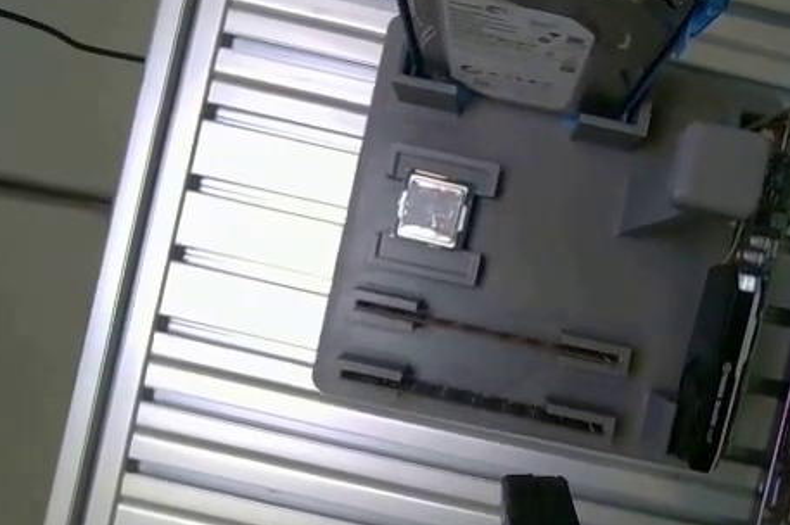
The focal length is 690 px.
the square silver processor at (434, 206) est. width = 3.5 centimeters.
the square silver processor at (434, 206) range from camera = 35.0 centimeters.
